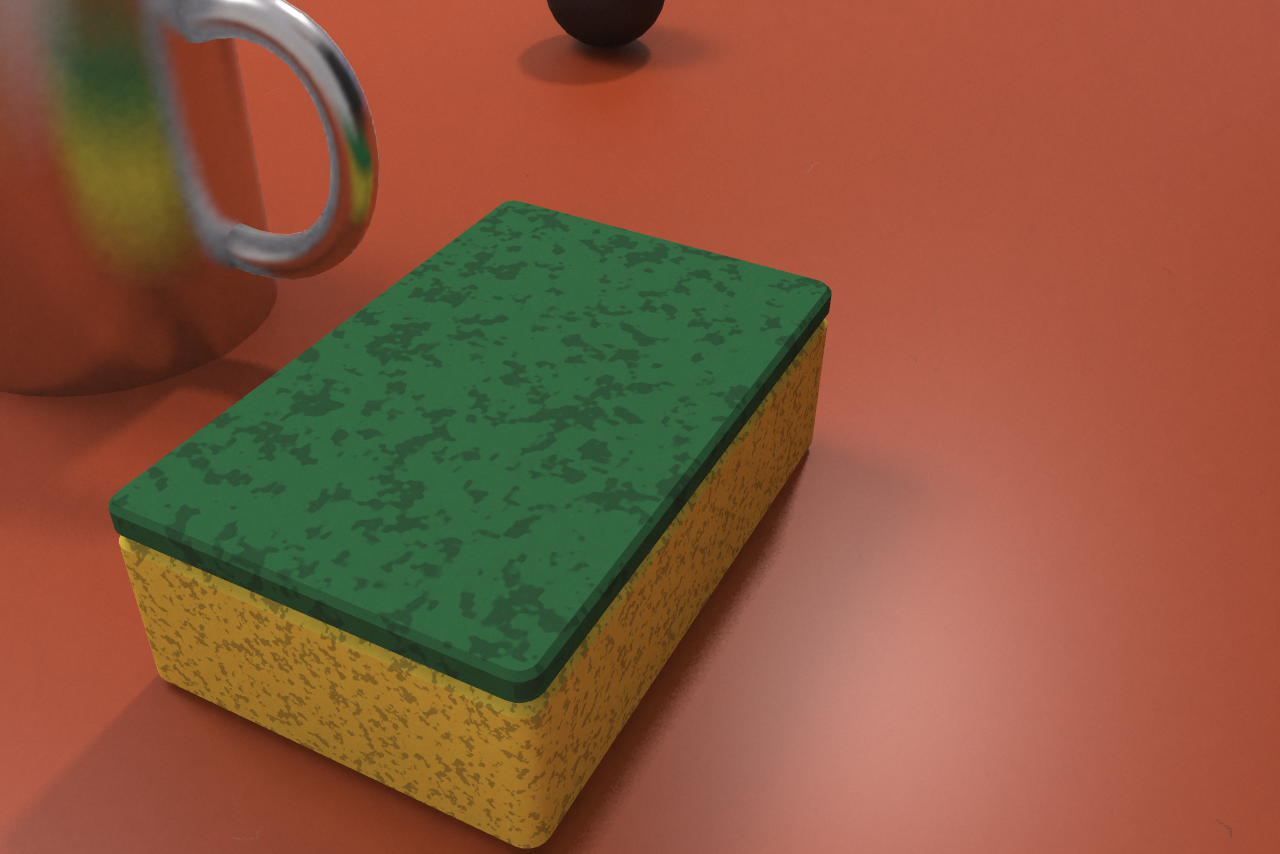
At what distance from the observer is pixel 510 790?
0.175 m

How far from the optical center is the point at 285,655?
0.184m

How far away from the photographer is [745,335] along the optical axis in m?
0.226

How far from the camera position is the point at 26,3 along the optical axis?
22.4 centimetres

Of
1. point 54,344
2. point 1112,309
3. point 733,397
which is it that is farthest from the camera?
point 1112,309

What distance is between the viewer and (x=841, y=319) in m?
0.304

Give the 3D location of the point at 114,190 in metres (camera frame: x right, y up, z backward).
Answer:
(-0.104, 0.047, -0.249)

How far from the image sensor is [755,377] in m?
0.215

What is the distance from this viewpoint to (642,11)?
425 mm

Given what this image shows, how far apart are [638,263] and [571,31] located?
0.216 m

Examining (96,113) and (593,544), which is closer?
(593,544)

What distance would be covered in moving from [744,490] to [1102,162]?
0.709 ft

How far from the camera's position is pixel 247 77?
1.367 feet

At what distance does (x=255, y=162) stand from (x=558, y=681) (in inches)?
6.71

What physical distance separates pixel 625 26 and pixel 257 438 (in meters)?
0.273

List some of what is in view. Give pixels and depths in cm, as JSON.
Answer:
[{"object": "sponge", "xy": [481, 508], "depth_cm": 18.6}]

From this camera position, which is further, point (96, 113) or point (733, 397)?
point (96, 113)

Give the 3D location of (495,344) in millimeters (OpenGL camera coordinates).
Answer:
(-25, 15, -221)
